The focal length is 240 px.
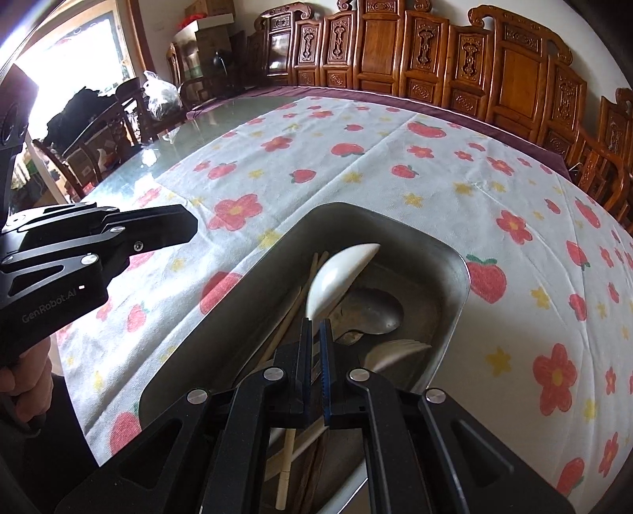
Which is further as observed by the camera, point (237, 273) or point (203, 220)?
point (203, 220)

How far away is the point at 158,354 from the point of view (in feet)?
0.567

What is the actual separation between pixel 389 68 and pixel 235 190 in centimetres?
114.0

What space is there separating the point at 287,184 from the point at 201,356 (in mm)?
230

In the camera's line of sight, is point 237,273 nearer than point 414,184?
Yes

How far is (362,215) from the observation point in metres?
0.173

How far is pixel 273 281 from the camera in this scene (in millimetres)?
173

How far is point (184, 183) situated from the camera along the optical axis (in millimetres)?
345

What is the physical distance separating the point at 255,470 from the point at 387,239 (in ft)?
0.540

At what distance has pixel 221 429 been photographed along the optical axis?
6.3 centimetres

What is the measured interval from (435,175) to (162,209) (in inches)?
12.43

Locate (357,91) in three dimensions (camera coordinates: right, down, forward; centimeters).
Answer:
(21.5, -89.1, 98.8)

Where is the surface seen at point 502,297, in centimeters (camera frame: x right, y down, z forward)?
(16.9, 2.7, 17.1)

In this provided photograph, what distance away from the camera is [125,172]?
0.472 m

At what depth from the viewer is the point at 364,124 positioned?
1.336 feet

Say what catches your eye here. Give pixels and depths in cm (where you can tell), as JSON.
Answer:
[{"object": "rectangular stainless-steel tray", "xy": [455, 316]}, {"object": "large white plastic serving spoon", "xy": [336, 277]}, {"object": "metal ladle", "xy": [376, 308], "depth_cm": 17.2}]

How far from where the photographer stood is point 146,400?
0.333ft

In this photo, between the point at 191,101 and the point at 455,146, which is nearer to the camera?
the point at 455,146
